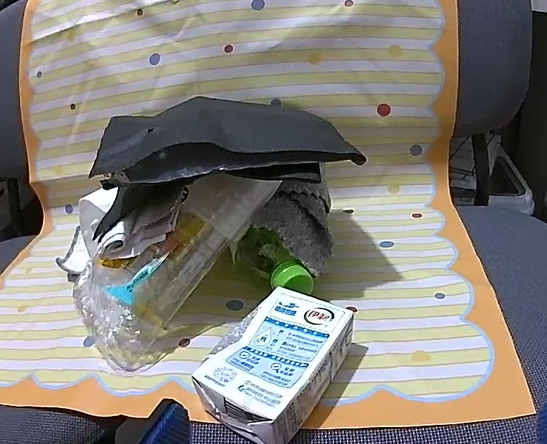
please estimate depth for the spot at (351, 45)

46.1 cm

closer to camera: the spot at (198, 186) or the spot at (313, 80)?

the spot at (198, 186)

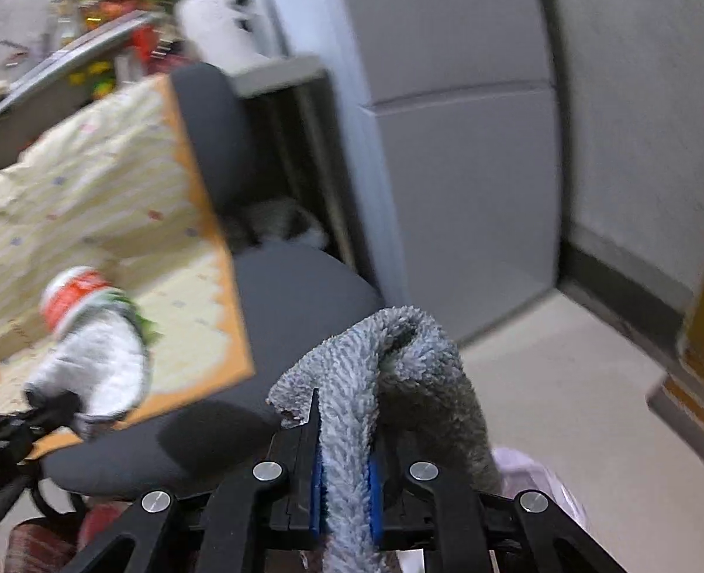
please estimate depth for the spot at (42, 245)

43.4 cm

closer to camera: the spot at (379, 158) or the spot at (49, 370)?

the spot at (49, 370)

